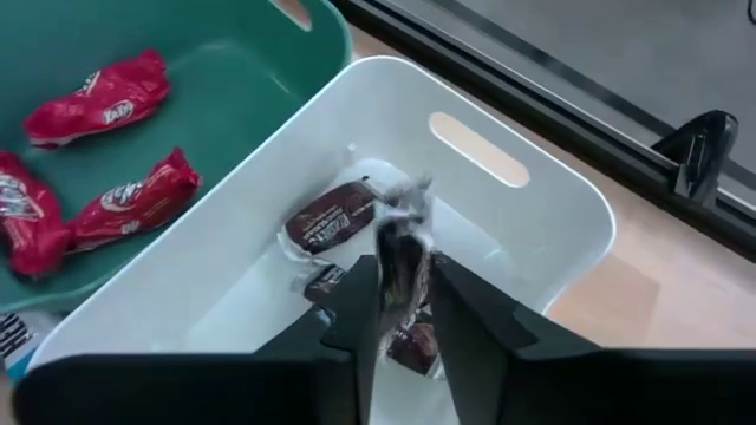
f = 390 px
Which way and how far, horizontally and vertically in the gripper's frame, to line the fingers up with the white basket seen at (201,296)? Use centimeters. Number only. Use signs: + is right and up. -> (-9.7, -5.0)
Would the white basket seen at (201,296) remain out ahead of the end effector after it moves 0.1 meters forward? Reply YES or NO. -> NO
